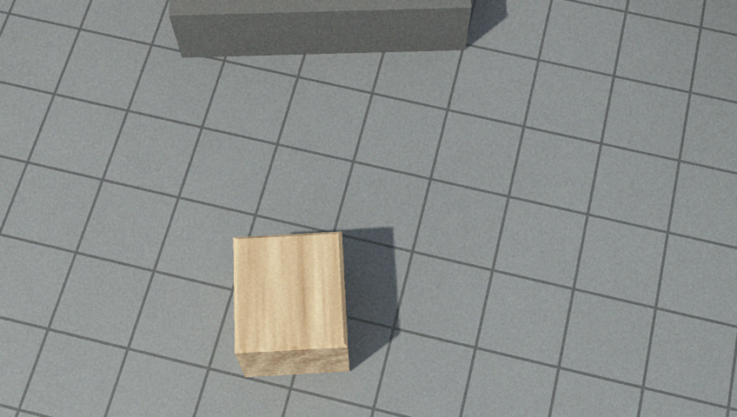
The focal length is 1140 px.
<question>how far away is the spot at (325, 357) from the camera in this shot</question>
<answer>Approximately 34.6cm.</answer>
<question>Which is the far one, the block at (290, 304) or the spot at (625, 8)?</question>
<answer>The spot at (625, 8).</answer>
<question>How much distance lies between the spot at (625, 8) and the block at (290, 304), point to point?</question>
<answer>Approximately 17.1cm.</answer>
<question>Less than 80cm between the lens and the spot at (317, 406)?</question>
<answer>Yes.</answer>
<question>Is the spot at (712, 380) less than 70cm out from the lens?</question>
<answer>Yes.</answer>
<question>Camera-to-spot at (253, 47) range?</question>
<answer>Approximately 40.2cm.</answer>
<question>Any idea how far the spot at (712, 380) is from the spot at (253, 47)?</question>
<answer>Approximately 19.0cm.</answer>
